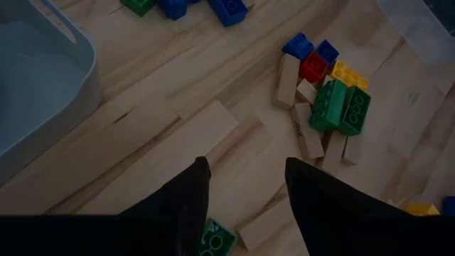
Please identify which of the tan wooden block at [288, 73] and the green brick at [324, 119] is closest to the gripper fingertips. The green brick.
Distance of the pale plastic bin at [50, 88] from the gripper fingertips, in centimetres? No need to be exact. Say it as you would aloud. Twenty-three centimetres.
